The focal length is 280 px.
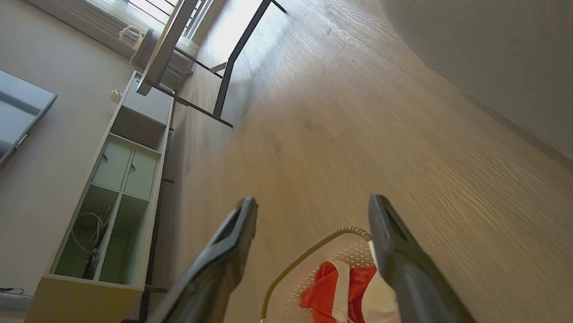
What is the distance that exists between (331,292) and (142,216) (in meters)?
1.42

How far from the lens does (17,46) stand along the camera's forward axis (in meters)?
2.47

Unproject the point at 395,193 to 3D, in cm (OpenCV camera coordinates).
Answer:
(23.5, 6.9, 58.6)

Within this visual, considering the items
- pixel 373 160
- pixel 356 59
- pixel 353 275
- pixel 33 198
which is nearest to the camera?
pixel 353 275

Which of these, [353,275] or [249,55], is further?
[249,55]

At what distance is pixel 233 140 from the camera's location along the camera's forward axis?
1469 millimetres

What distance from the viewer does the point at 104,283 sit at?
1.17m

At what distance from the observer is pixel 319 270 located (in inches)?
20.82

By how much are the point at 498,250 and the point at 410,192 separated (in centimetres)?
18.7

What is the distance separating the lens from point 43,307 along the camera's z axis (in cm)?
116.9

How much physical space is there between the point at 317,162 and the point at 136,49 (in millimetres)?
3076

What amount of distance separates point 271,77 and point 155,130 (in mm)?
1206

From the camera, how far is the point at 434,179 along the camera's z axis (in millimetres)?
525

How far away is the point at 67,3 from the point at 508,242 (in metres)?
4.10

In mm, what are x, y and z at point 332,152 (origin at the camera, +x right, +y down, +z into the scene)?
(134, -25, 809)

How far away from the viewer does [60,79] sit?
250.4cm

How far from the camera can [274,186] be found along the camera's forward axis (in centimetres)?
99.6

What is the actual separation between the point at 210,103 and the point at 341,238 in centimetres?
182.1

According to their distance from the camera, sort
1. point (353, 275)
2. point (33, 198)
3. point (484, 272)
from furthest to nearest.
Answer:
1. point (33, 198)
2. point (353, 275)
3. point (484, 272)

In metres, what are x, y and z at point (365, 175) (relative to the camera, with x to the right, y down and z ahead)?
(0.193, 0.036, 0.674)

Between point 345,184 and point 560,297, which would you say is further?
point 345,184

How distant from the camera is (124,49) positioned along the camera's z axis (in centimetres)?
337.4

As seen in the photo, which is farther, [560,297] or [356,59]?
[356,59]
